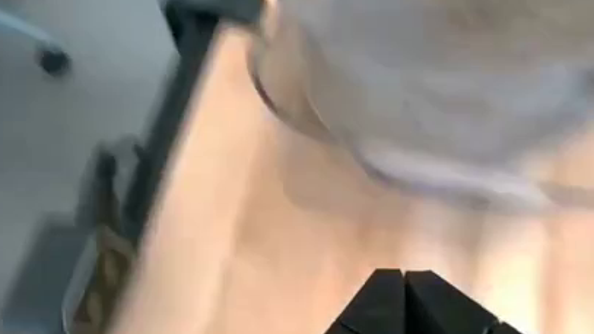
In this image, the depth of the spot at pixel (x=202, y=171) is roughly 26.9cm.
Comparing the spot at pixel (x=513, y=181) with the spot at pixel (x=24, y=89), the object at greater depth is the spot at pixel (x=24, y=89).
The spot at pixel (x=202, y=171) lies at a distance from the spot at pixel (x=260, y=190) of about 3.4cm.
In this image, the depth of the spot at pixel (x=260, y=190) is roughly 26.4cm.
